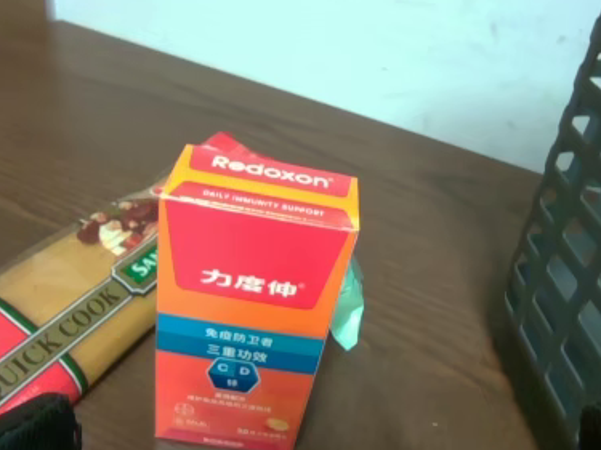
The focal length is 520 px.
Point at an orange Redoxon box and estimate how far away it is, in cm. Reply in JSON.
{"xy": [258, 218], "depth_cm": 17.6}
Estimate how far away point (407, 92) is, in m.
0.599
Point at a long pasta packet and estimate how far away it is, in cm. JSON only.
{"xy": [31, 335], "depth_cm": 24.9}
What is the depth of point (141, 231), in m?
0.322
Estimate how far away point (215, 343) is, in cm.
21.2
